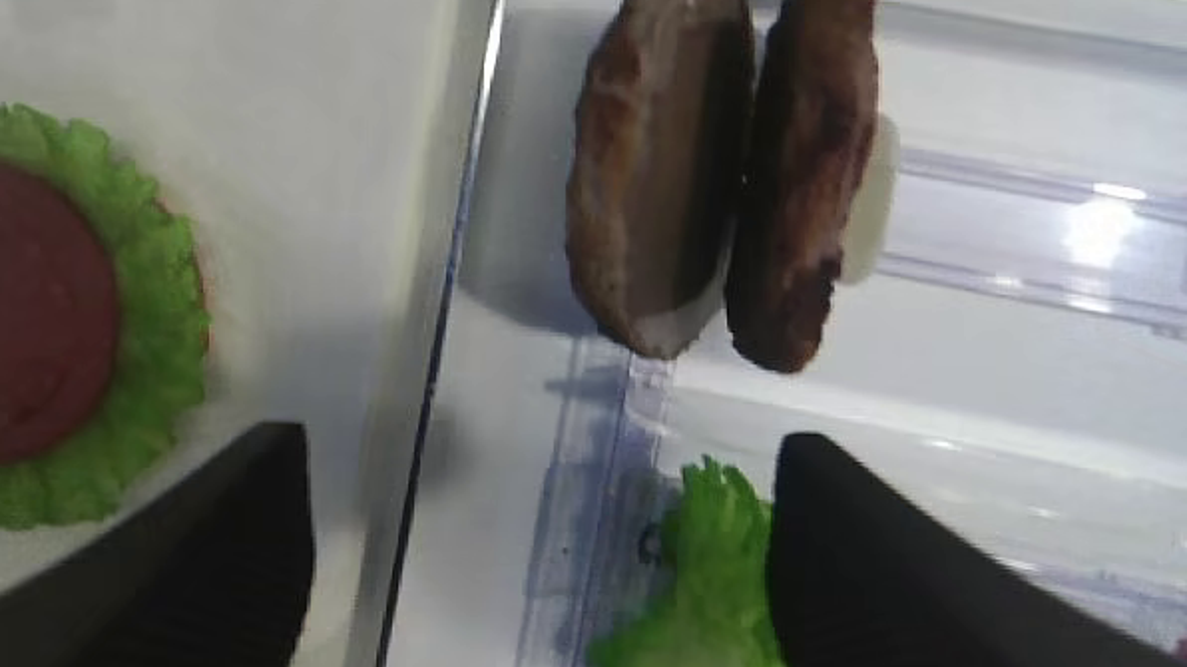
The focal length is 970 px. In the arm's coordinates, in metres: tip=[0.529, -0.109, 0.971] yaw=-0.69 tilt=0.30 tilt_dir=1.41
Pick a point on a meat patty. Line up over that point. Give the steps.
Meat patty: at (16, 303)
Where the gripper would land: (611, 351)
Error right in the image ≈ -0.163 m
Error up in the image ≈ 0.001 m
Image right, in the arm's axes = (cos(yaw), sin(yaw)) = (cos(-0.69), sin(-0.69)) = (0.771, -0.637)
Image up, in the arm's axes = (-sin(yaw), cos(yaw)) = (0.637, 0.771)
Move = error right × image right + error up × image up = -0.163 × (0.771, -0.637) + 0.001 × (0.637, 0.771) = (-0.125, 0.105) m
New position = tip + move = (0.529, -0.109) + (-0.125, 0.105) = (0.404, -0.004) m
Distance to move = √((-0.125)² + 0.105²) = 0.163 m
Lined up before the move (within 0.02 m)? 0.163 ≥ 0.02, so no
